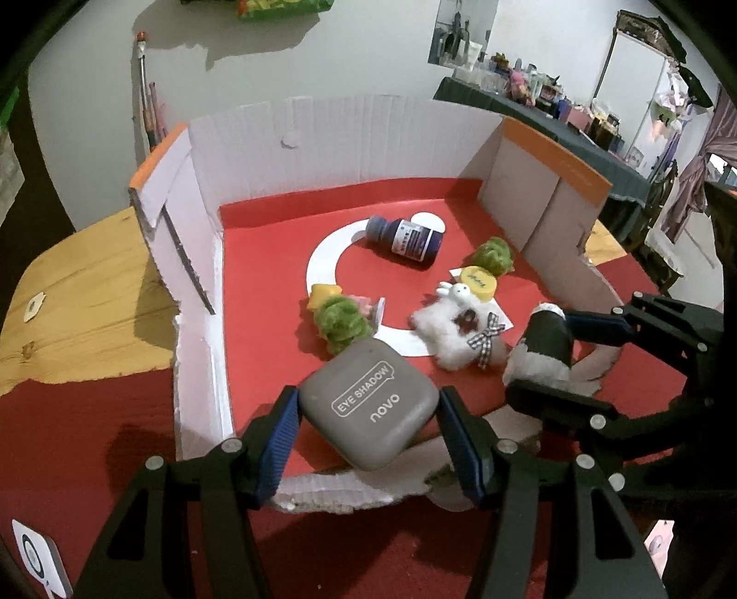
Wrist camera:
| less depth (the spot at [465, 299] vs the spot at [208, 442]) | the spot at [208, 442] |
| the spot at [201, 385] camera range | 121 millimeters |
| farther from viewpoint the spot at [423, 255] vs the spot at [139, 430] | the spot at [423, 255] |
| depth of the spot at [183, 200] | 134 millimeters |
